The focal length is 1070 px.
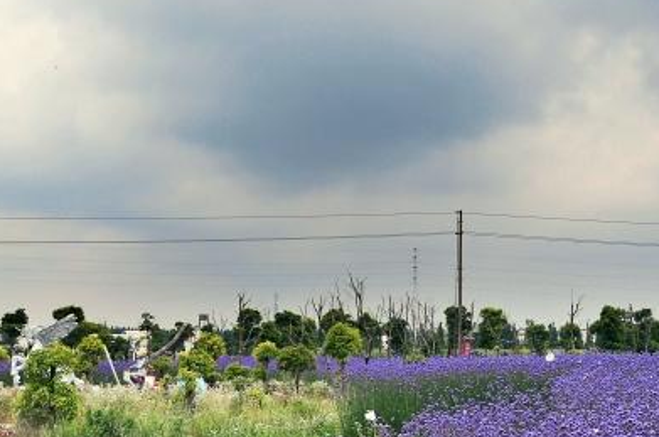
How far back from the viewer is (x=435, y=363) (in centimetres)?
2083

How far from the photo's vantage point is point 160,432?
14.7 m

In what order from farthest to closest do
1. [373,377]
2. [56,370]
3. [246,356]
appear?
1. [246,356]
2. [373,377]
3. [56,370]

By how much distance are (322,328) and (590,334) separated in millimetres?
11607

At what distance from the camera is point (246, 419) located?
16816mm

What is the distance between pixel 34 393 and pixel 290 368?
796 cm

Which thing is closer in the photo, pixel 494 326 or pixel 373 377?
pixel 373 377

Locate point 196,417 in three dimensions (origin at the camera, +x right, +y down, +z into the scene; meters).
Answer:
(-2.06, 3.09, 16.61)

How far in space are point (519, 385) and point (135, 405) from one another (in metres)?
6.99

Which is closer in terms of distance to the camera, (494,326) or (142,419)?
(142,419)

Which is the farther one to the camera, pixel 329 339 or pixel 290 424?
pixel 329 339

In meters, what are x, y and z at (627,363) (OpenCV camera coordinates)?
(4.99, 2.43, 17.49)

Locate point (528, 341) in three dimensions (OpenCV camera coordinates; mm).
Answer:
(8980, 5561, 47535)

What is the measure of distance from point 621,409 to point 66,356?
9214 mm

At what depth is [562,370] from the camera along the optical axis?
718 inches

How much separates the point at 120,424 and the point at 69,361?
2011 mm

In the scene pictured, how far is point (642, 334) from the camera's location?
43.4 meters

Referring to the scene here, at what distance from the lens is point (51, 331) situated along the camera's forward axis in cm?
2654

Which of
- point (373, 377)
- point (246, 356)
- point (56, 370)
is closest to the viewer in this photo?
point (56, 370)

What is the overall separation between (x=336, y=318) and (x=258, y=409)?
22973mm

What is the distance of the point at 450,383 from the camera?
17.0 metres

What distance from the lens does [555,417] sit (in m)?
10.3

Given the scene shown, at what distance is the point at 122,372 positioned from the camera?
32744mm
